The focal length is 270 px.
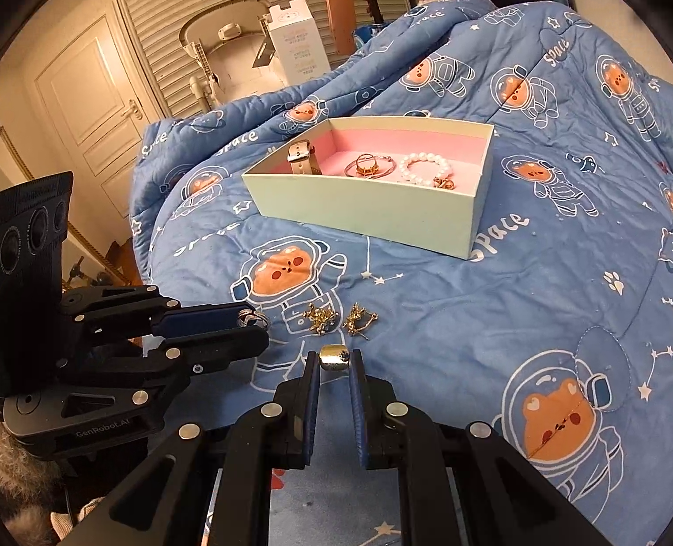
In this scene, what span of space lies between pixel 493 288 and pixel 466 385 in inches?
2.42

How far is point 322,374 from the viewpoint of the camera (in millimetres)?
129

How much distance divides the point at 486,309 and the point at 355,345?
0.076 meters

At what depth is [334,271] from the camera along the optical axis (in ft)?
0.574

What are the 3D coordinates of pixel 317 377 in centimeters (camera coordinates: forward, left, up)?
(10.1, 0.7, -4.1)

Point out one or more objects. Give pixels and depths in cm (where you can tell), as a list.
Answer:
- smooth gold band (333,359)
- pink-lined box (371,211): 17.7 cm

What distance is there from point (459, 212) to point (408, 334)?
0.241 ft

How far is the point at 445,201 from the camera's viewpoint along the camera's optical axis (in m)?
0.139

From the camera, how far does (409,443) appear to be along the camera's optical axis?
6.0 centimetres

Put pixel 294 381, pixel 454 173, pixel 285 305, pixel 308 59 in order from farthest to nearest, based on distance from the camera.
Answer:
pixel 308 59 → pixel 454 173 → pixel 285 305 → pixel 294 381

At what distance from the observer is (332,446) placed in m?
0.101

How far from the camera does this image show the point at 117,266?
161.5 centimetres

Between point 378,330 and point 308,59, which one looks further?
point 308,59

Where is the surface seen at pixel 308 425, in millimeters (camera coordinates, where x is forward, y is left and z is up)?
(72, 9, -46)

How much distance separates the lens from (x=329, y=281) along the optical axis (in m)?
0.171

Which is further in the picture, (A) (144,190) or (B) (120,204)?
(B) (120,204)

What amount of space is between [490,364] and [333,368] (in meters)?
0.078

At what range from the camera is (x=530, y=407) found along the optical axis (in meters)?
0.092
